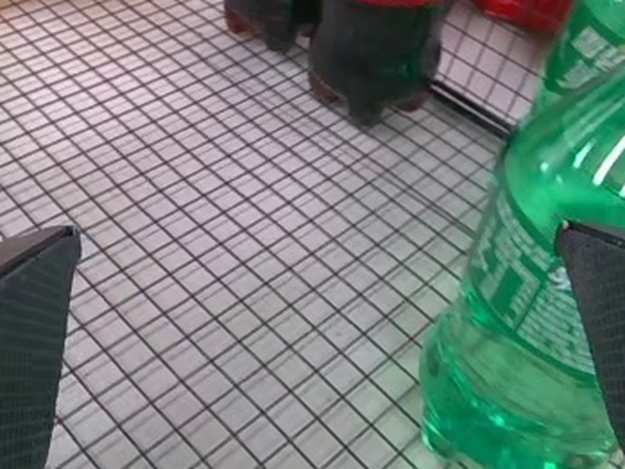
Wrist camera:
Q1. Which is farther out, the surface at [308, 129] or the surface at [357, 434]?
A1. The surface at [308, 129]

Q2. For this image, determine the depth of the surface at [432, 81]. A rough figure will do.
A2. 35 cm

Q3. Estimate the distance from the camera to the green bottle at [527, 299]. A rough figure will do. If it isn't there, say "not visible".
A3. 17 cm

